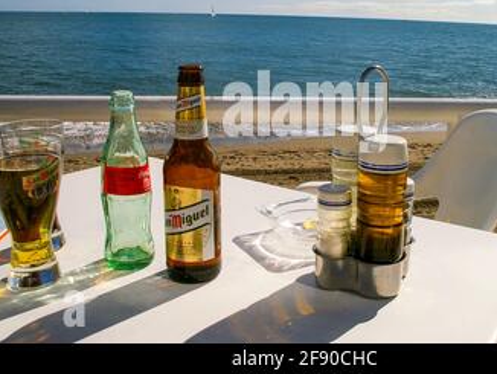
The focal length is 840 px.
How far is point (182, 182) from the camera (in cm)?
88.8
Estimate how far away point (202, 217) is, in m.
0.870
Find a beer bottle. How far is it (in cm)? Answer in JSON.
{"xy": [192, 188], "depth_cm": 87.9}
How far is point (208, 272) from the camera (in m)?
0.911
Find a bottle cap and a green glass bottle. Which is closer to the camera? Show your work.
Bottle cap: pixel (383, 154), depth ≈ 82.2 cm
Green glass bottle: pixel (125, 188), depth ≈ 91.8 cm
Comparison: 82.2 < 91.8
Closer: bottle cap
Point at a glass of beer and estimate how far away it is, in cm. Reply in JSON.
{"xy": [28, 203], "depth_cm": 86.9}
